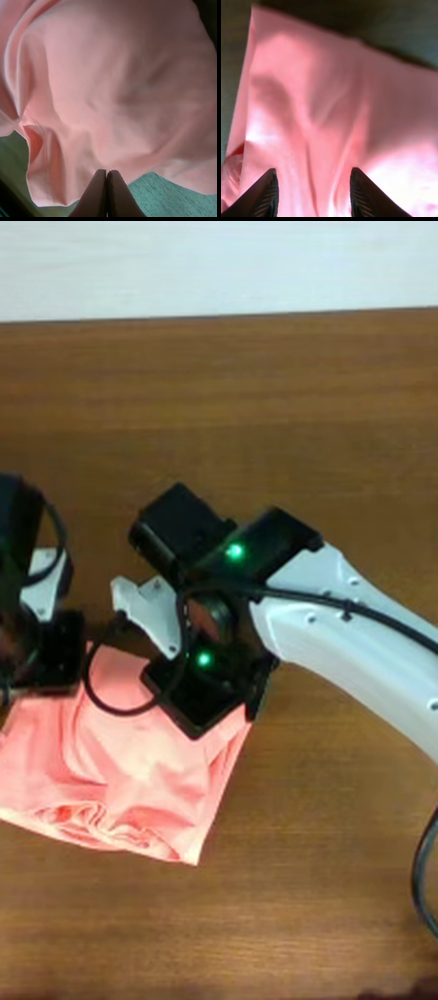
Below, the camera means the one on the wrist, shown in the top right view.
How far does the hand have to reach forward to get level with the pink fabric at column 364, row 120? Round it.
7 cm.
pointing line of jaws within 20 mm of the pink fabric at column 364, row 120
No.
